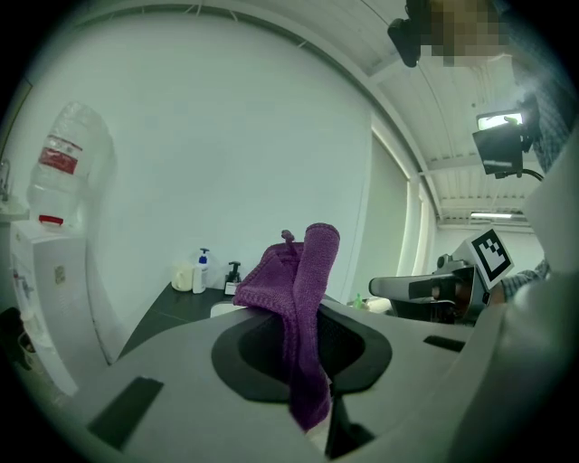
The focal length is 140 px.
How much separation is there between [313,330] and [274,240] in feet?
2.013

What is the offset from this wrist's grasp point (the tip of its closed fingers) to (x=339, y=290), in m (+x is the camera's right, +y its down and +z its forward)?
(0.349, 0.390, 0.834)

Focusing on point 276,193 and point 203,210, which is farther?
point 276,193

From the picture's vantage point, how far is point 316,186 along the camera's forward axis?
0.786 meters

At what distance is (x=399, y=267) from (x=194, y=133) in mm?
2989

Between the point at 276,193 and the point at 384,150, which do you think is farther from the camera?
the point at 384,150

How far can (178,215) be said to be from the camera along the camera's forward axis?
0.466 metres

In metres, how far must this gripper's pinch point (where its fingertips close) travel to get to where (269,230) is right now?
0.569

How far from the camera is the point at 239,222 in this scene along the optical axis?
593 mm

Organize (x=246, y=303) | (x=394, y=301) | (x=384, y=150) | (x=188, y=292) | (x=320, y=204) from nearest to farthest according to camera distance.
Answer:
(x=246, y=303)
(x=394, y=301)
(x=188, y=292)
(x=320, y=204)
(x=384, y=150)

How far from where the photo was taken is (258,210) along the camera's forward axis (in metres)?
0.631

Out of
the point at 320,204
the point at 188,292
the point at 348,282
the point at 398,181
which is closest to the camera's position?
the point at 188,292

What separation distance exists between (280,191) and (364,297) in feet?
5.154

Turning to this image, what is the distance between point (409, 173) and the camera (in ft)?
6.267

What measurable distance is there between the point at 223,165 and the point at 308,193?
0.459 m

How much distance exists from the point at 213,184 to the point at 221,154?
145 mm

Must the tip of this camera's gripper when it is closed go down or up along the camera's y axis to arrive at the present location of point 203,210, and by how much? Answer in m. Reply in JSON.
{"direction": "up", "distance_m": 0.143}

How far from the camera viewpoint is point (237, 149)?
0.560 m

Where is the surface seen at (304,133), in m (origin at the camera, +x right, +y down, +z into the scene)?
(0.076, -0.599, 0.726)

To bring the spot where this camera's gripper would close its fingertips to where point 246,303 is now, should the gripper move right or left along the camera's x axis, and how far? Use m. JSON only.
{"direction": "left", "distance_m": 0.037}

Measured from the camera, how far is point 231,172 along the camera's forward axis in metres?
0.557

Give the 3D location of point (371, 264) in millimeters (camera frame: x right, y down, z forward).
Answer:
(931, 387, 1450)

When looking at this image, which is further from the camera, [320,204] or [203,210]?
[320,204]

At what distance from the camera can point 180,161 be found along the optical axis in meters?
0.448

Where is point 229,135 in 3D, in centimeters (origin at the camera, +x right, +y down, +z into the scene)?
(-29.5, -45.6, 53.4)

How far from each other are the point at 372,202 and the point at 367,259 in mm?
652

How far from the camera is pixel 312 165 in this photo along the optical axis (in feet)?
2.510
